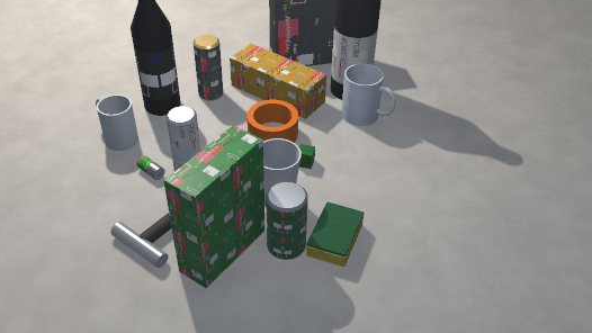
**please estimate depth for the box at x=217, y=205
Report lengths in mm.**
962 mm

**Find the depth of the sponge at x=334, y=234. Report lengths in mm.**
1086 mm

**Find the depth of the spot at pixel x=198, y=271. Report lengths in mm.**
1021 mm

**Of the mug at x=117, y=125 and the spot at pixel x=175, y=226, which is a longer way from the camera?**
the mug at x=117, y=125

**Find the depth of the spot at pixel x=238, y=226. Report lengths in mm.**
1044 mm

